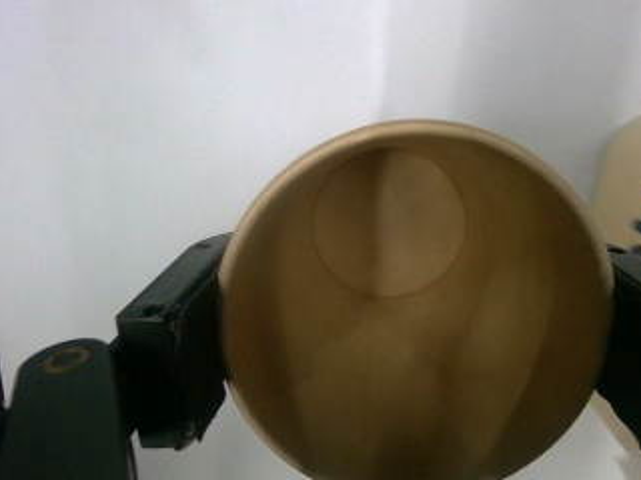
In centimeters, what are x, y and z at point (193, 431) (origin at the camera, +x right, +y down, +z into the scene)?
(-2.1, 3.2, 7.5)

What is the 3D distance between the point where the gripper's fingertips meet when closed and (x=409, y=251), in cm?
4.9

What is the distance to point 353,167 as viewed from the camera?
5.66 inches

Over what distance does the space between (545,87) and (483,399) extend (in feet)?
0.500

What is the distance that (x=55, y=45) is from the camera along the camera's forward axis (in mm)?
201

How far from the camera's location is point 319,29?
0.190 m

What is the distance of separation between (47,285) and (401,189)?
0.188 meters

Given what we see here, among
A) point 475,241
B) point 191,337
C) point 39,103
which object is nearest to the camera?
point 191,337

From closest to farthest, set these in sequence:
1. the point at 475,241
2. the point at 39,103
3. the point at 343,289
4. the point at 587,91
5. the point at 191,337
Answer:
1. the point at 191,337
2. the point at 475,241
3. the point at 343,289
4. the point at 587,91
5. the point at 39,103

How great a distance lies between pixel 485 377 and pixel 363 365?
0.034m

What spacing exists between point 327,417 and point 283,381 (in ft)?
0.042

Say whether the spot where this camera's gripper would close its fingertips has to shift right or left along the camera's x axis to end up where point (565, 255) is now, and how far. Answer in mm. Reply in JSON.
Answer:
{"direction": "right", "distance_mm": 29}

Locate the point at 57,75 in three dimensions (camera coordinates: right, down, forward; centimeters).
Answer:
(-11.7, -7.4, 20.4)

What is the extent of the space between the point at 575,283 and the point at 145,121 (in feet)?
0.625

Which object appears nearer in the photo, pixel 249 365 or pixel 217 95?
pixel 249 365

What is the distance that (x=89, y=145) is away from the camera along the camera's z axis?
0.210 m

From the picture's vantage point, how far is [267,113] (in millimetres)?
200

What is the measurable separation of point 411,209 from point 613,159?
0.344 ft

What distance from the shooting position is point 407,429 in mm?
97

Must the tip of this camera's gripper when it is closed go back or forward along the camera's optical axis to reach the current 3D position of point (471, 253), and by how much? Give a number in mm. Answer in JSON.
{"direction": "forward", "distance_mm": 31}

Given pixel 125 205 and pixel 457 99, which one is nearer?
pixel 457 99

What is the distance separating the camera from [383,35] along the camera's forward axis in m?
0.188

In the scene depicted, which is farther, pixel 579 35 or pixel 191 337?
pixel 579 35

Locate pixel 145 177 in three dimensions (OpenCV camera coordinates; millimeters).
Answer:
(-81, -30, 212)

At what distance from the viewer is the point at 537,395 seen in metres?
0.086

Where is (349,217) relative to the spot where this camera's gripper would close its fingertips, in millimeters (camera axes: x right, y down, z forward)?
(-8, -15, 42)

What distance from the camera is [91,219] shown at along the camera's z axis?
21.9 centimetres
